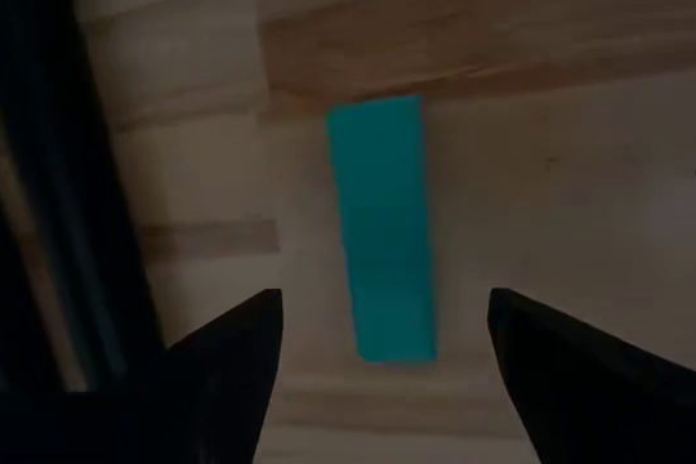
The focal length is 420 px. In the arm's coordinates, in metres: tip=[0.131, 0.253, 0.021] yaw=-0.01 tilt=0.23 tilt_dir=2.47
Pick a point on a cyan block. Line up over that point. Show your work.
Cyan block: pixel (380, 232)
Where the gripper would land: (392, 282)
Error right in the picture ≈ -0.004 m
Error up in the picture ≈ 0.016 m
Picture right, in the arm's axes = (cos(yaw), sin(yaw)) = (cos(-0.01), sin(-0.01)) = (1.000, -0.010)
Picture up, in the arm's axes = (-sin(yaw), cos(yaw)) = (0.010, 1.000)
Move = error right × picture right + error up × picture up = -0.004 × (1.000, -0.010) + 0.016 × (0.010, 1.000) = (-0.004, 0.016) m
Target = tip + move = (0.131, 0.253) + (-0.004, 0.016) = (0.127, 0.269) m
Distance to move = √((-0.004)² + 0.016²) = 0.016 m
Lined up before moving (within 0.02 m)? 0.016 < 0.02, so yes
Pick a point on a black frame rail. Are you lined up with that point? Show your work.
Black frame rail: pixel (48, 193)
Where the gripper would land: (392, 282)
Error right in the picture ≈ -0.119 m
Error up in the picture ≈ 0.026 m
Picture right, in the arm's axes = (cos(yaw), sin(yaw)) = (cos(-0.01), sin(-0.01)) = (1.000, -0.010)
Picture up, in the arm's axes = (-sin(yaw), cos(yaw)) = (0.010, 1.000)
Move = error right × picture right + error up × picture up = -0.119 × (1.000, -0.010) + 0.026 × (0.010, 1.000) = (-0.119, 0.027) m
Target = tip + move = (0.131, 0.253) + (-0.119, 0.027) = (0.012, 0.280) m
Distance to move = √((-0.119)² + 0.027²) = 0.122 m
Lined up (within 0.02 m)? 0.122 ≥ 0.02, so no
